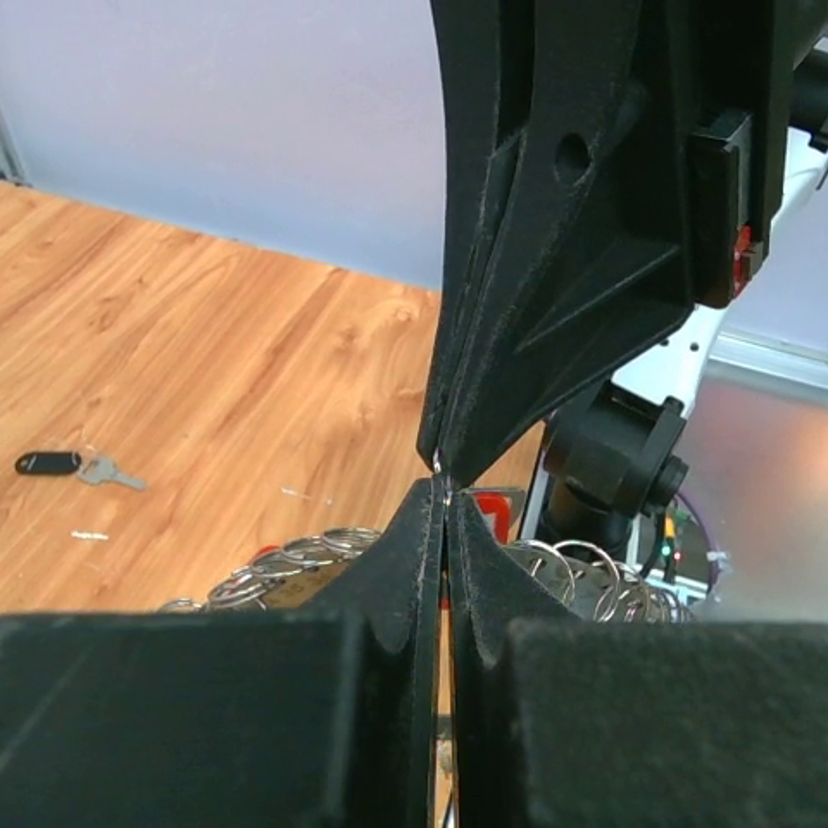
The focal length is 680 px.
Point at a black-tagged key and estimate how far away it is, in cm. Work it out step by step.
Position in the image: (37, 461)
Edges: (16, 464), (80, 464)
Apparent size = 80 − 16 = 64 px
Actual size ≈ 4.9 cm
Depth = focal length × actual size ÷ apparent size = 680 × 4.9 ÷ 64 = 52.1 cm
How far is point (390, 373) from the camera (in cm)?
62.4
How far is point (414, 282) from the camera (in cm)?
78.6
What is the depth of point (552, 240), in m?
0.137
